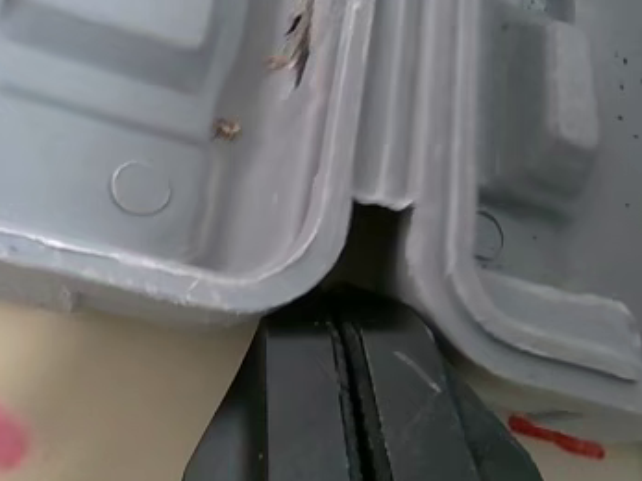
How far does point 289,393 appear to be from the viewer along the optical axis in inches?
2.70

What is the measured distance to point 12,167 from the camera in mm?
96

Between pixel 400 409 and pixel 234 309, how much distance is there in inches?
0.78

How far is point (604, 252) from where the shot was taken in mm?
121

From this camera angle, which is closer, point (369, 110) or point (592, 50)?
point (369, 110)

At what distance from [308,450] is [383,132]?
4.0cm

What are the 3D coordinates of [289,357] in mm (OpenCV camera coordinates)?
(-3, 12, 73)

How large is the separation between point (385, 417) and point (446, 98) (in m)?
0.04

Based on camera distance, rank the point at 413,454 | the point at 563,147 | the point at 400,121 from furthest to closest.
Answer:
the point at 563,147 → the point at 400,121 → the point at 413,454

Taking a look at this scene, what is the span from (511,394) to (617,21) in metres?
0.09

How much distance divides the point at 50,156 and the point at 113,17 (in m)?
0.02

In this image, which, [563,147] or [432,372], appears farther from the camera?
[563,147]

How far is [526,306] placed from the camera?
8.6 centimetres

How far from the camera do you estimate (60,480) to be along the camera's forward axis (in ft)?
0.29

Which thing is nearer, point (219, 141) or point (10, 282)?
point (10, 282)

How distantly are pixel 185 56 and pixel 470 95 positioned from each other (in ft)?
0.14

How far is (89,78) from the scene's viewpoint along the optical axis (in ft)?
0.34

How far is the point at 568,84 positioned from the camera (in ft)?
0.39

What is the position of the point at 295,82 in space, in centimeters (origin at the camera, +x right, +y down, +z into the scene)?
(-0.4, -2.1, 9.9)

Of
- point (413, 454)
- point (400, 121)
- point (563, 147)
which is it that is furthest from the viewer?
point (563, 147)

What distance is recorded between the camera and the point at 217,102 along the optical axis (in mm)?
110

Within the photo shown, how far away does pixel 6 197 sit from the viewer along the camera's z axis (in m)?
0.10

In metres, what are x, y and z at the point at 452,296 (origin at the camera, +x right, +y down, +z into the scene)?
(0.014, 0.006, 0.082)
